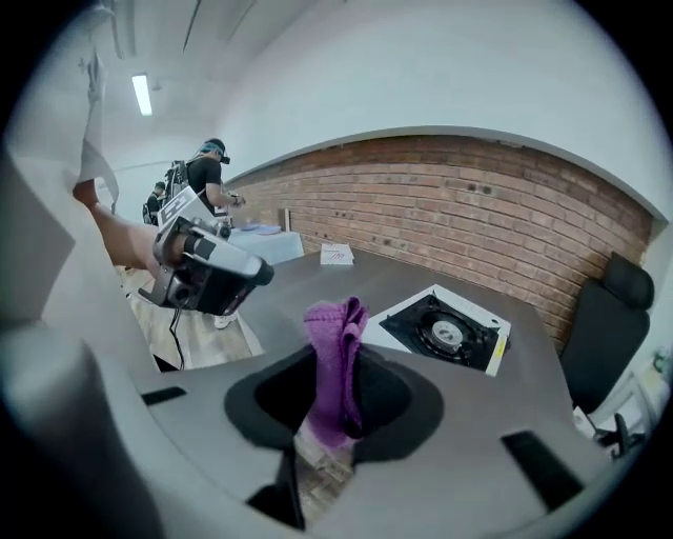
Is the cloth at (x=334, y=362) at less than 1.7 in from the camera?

no

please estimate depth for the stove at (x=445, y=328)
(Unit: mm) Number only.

298

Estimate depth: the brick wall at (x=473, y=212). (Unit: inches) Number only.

22.5

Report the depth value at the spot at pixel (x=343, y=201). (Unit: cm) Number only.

105.0

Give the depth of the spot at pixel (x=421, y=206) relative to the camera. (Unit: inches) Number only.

29.0

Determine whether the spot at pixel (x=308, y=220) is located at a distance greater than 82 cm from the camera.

yes

